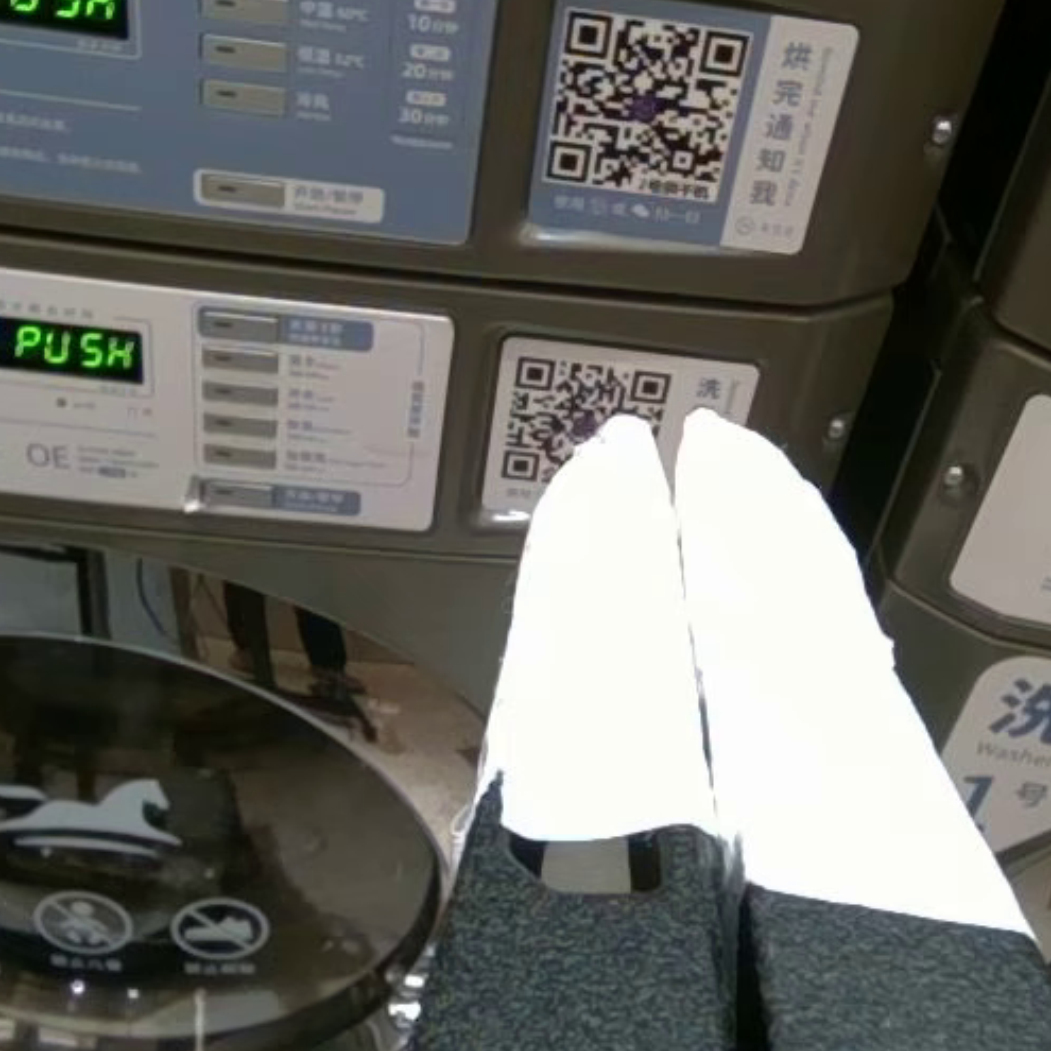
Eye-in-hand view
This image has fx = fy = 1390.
<question>Not the length, the width: how wide is the QR sticker at pixel (648,69)? No need to be exact. Reply in plain English.</question>
<answer>The real width of the QR sticker at pixel (648,69) is roughly 62 mm.</answer>
<question>depth from camera for the QR sticker at pixel (648,69)
No need to be exact. Reply in plain English.</question>
<answer>The photo places the QR sticker at pixel (648,69) at a depth of 455 mm.</answer>
